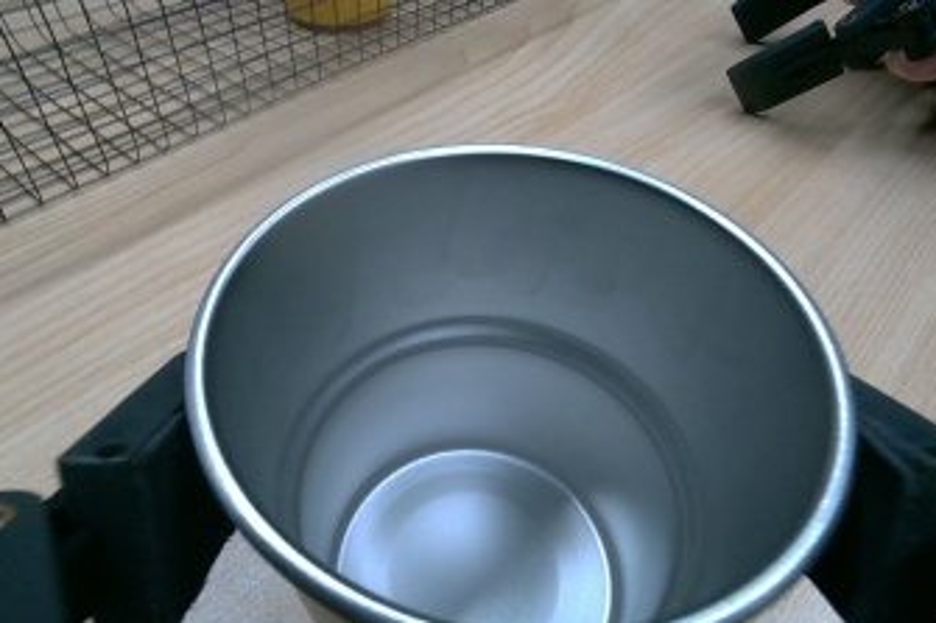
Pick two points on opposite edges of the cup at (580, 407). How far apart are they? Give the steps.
Physical span ≈ 7.0 cm
Endpoints: (188, 407), (853, 407)
Span in the image = 853 − 188 = 665 px
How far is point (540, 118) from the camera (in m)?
0.271
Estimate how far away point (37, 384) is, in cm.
17.1
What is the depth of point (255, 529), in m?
0.054
